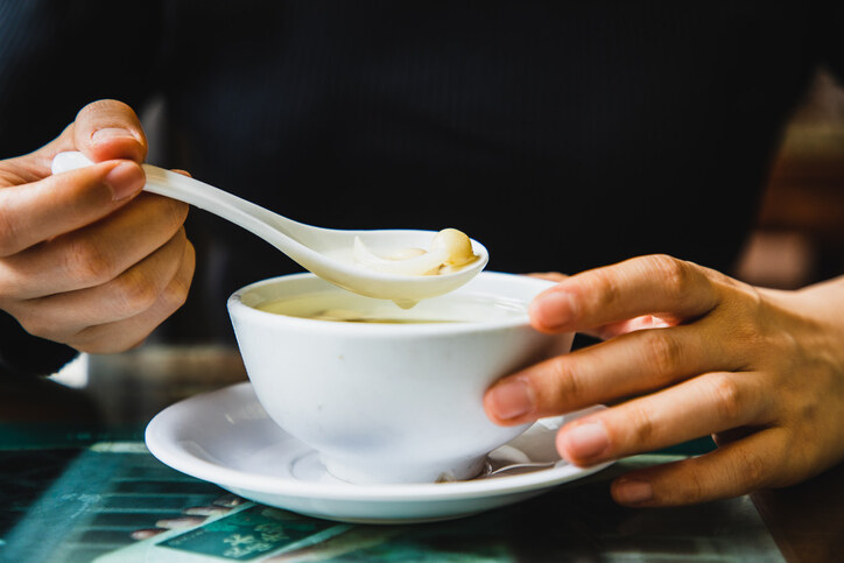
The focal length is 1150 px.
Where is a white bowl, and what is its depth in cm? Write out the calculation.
Location: (389, 373)
Opposite edges: (247, 371), (567, 347)
Span in the image = sqrt((567 - 247)**2 + (371 - 347)**2) = 321 px
Actual span ~ 9.7 cm
Distance = focal length * actual span / span in the image = 1150 * 9.7 / 321 = 34.8 cm
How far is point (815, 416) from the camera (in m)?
0.396
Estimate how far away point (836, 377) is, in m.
0.415
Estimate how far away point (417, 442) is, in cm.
35.2
